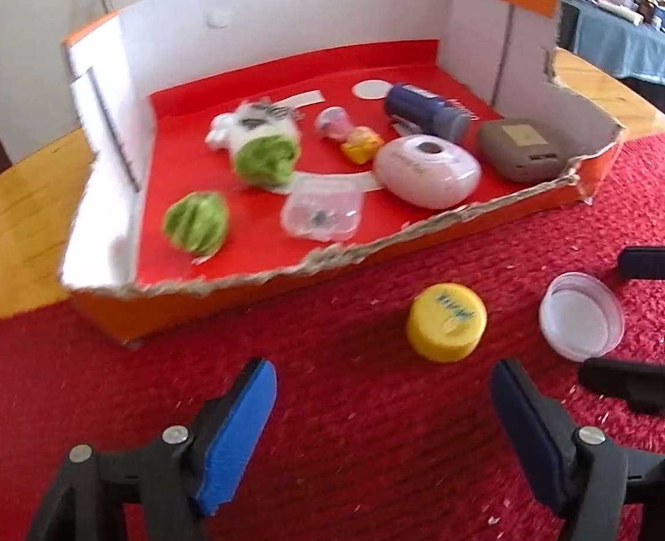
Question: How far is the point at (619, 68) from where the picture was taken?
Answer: 0.702 m

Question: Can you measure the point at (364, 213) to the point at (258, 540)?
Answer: 0.150 m

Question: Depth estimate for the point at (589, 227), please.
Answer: 0.168 m

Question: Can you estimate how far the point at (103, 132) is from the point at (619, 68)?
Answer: 1.232 m

